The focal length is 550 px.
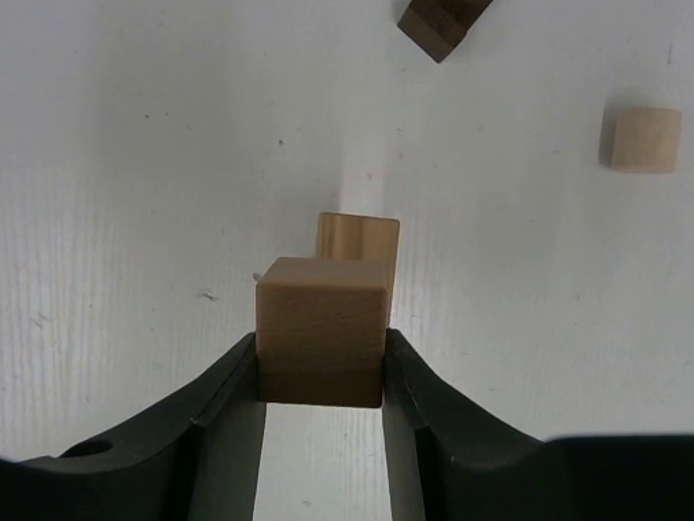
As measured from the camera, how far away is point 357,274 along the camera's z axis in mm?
141

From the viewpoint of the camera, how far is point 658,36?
0.29m

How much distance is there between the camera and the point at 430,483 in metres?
0.07

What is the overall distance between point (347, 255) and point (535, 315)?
0.493ft

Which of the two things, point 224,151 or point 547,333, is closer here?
point 224,151

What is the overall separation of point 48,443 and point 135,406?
0.05 m

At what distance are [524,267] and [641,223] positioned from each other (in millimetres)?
71

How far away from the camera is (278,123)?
27.8 cm

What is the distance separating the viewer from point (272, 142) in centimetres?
27.9

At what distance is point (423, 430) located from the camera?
0.08m

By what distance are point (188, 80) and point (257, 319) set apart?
0.18 metres

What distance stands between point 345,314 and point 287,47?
191 millimetres

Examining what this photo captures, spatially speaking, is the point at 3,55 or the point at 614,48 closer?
the point at 3,55

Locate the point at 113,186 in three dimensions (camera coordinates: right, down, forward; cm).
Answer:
(-11.8, -3.7, 27.3)

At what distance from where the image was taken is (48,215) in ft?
0.89

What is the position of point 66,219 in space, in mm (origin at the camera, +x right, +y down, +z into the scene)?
(-142, -21, 272)

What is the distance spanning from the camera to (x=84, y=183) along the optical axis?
272 mm

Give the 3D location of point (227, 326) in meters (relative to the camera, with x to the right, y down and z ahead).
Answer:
(-0.063, 0.035, 0.285)

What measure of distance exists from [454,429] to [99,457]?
0.05 meters

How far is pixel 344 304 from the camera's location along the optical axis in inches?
5.10
